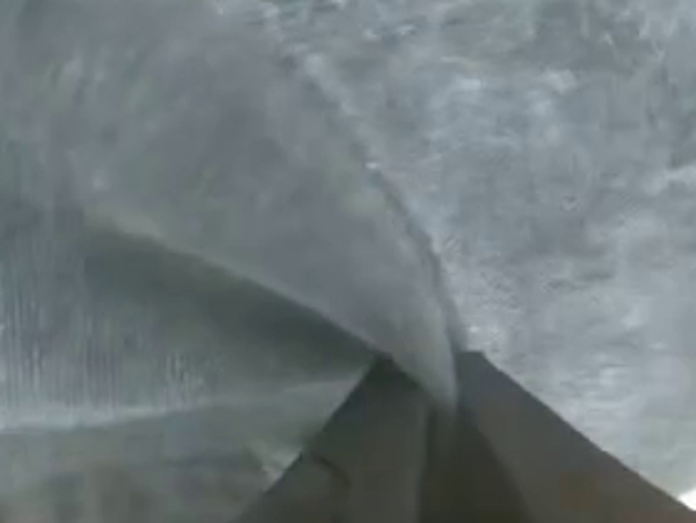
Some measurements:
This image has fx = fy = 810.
**For point (x=48, y=102) and point (x=523, y=439), which is farther from the camera?**
Point (x=48, y=102) is more distant.

**Work out how far point (x=533, y=417) is from the camera's viewpoint.**
Close to 8.3 centimetres.

**distance from point (x=125, y=152) to point (x=461, y=142)?**
Just about 4.8 centimetres.

**Give me the depth of point (x=115, y=333).**
That's 11.8 centimetres.

